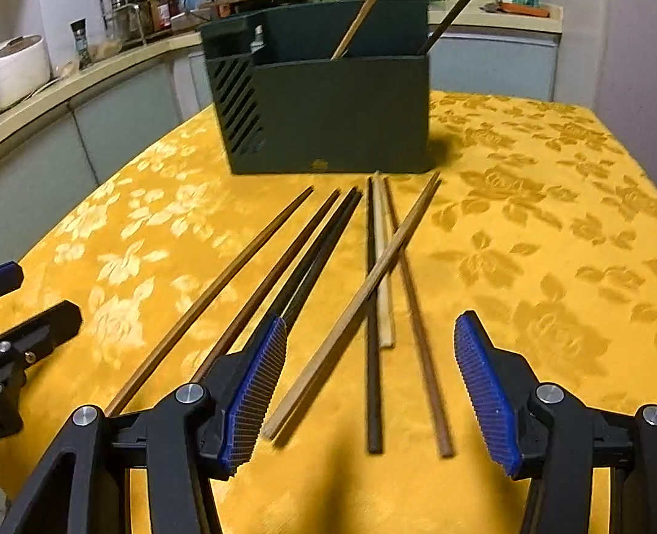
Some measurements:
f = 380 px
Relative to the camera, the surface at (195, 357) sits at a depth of 21.5 cm.
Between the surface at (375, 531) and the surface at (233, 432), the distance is 10.4 cm.
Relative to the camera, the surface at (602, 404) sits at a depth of 15.0 cm.
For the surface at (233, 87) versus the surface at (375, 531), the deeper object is the surface at (233, 87).
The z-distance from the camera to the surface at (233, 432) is 7.5 cm.
